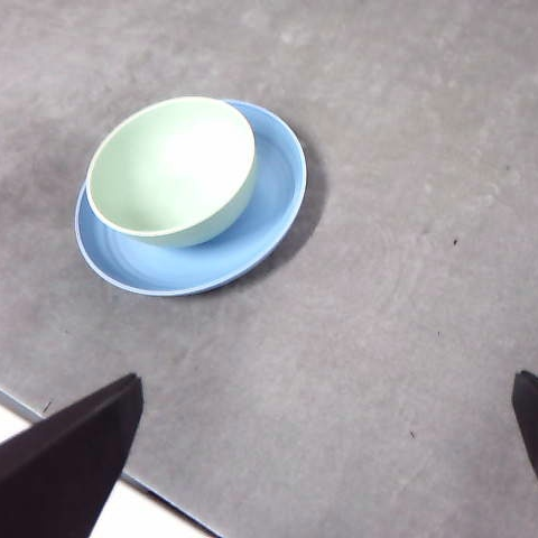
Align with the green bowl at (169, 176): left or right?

left

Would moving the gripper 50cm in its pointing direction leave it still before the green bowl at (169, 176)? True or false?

false

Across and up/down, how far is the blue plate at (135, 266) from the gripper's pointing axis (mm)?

left 156mm, down 75mm

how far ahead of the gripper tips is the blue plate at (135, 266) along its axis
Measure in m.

0.279m

